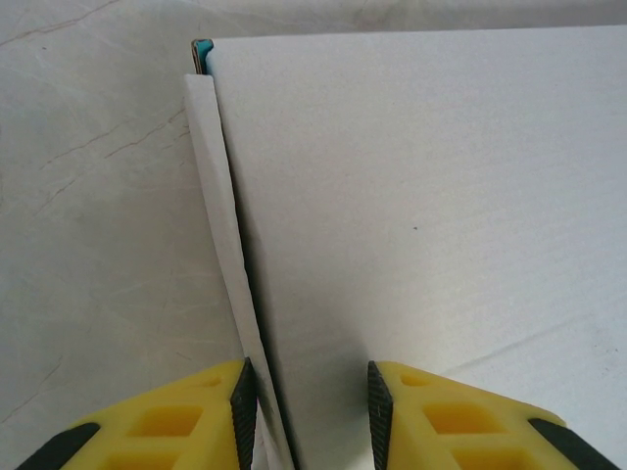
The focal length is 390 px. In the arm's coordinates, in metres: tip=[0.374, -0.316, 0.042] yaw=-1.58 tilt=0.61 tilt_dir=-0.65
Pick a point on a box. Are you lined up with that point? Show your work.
Box: at (414, 190)
Going straight down, the gripper lands at: (310, 381)
Offset right in the picture ≈ 0.033 m
Offset up in the picture ≈ 0.048 m
Picture right, in the arm's axes = (cos(yaw), sin(yaw)) = (cos(-1.58), sin(-1.58)) = (-0.009, -1.000)
Picture up, in the arm's axes = (-sin(yaw), cos(yaw)) = (1.000, -0.009)
Move = offset right × picture right + offset up × picture up = 0.033 × (-0.009, -1.000) + 0.048 × (1.000, -0.009) = (0.048, -0.033) m
New position = tip + move = (0.374, -0.316) + (0.048, -0.033) = (0.422, -0.349) m
Distance to move = √(0.048² + (-0.033)²) = 0.058 m
Lined up (within 0.02 m)? 0.058 ≥ 0.02, so no
